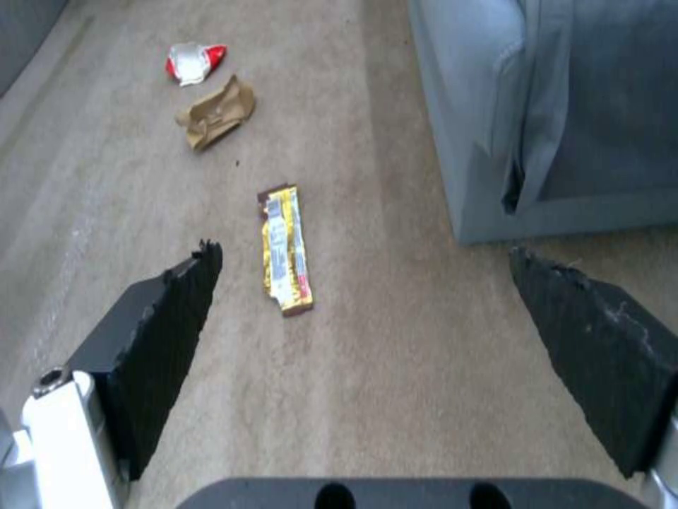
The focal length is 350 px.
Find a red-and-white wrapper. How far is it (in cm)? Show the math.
Location: (191, 61)
Opposite edges: (166, 64), (218, 64)
Size in the image = 218 - 166 = 52 px
Physical size: about 13.9 cm
Depth = focal length * physical size / size in the image = 350 * 13.9 / 52 = 93.6 cm
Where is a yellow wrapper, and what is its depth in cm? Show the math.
Location: (286, 269)
Opposite edges: (273, 189), (291, 315)
Size in the image = sqrt((291 - 273)^2 + (315 - 189)^2) = 127 px
Physical size: about 21.1 cm
Depth = focal length * physical size / size in the image = 350 * 21.1 / 127 = 58.1 cm
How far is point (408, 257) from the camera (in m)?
0.571
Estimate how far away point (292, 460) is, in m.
0.453
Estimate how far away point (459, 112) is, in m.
0.395
